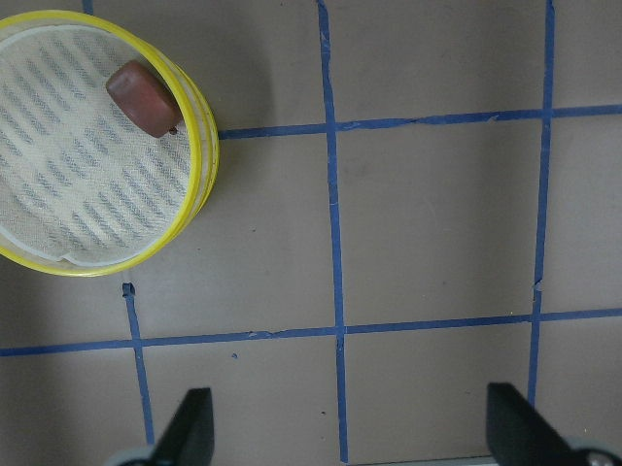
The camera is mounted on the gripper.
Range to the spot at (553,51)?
46.7 centimetres
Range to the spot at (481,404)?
55.6 centimetres
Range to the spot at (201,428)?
13.1 centimetres
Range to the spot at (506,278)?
52.0 centimetres
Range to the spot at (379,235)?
50.6 centimetres
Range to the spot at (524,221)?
50.5 centimetres
